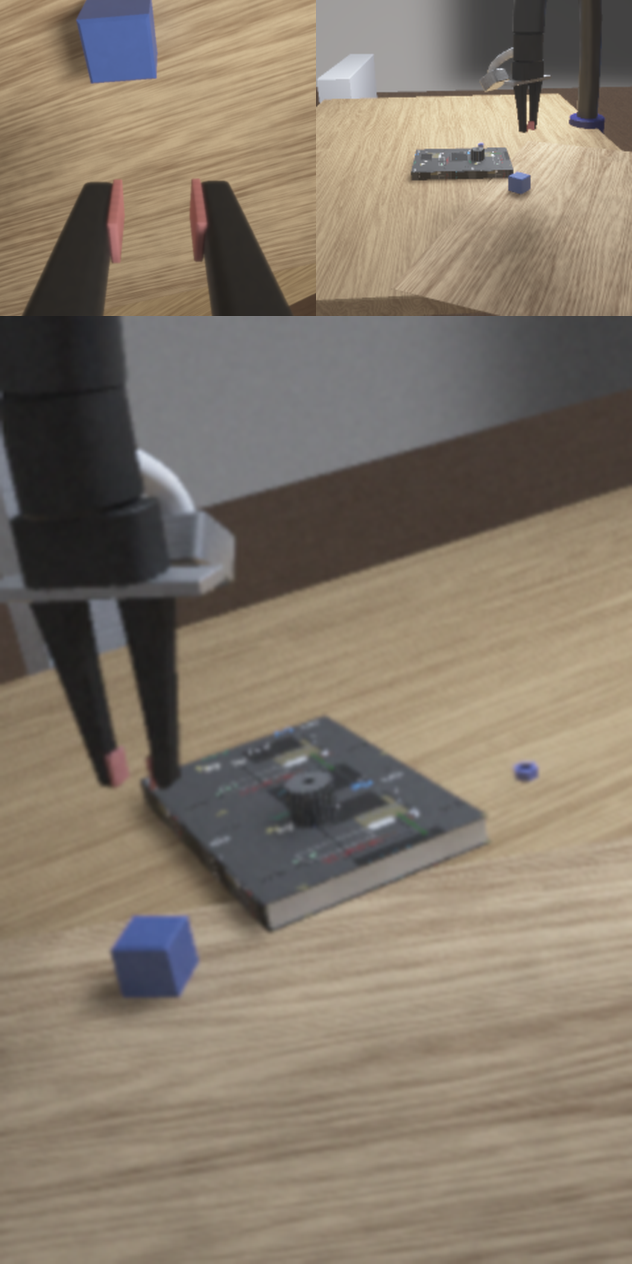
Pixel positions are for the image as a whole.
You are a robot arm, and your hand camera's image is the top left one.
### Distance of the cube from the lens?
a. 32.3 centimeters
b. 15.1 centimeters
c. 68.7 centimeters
b.

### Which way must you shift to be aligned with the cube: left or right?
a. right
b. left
b.

